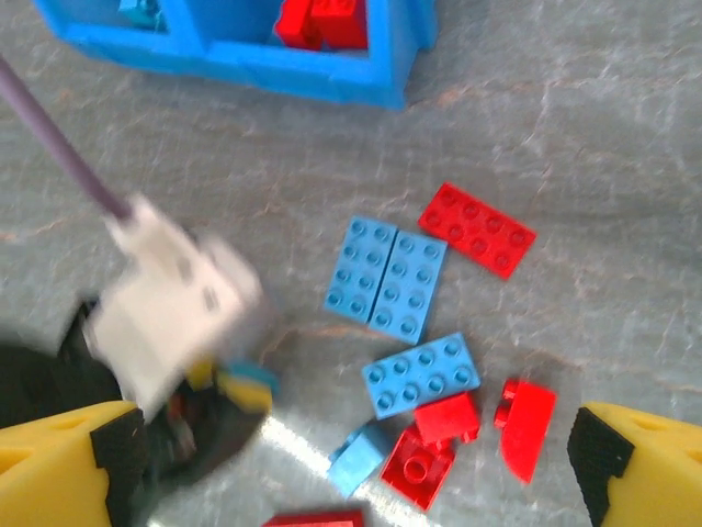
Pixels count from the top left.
more remote of the red plate near (478,228) and the point at (258,25) ... the point at (258,25)
nearer of the point at (536,251) and the point at (226,88) ... the point at (536,251)
the blue brick near (423,376) distance from lens ... 25.0 cm
lens-to-point at (115,43) distance ... 33.1 cm
the point at (523,332) distance from viewpoint ... 25.5 cm
the red plate near (478,228) ↔ the blue brick near (423,376) distance ... 9.3 cm
the point at (473,427) distance from lens ... 22.7 cm
real distance the point at (115,43) to the point at (523,332) ... 36.5 cm
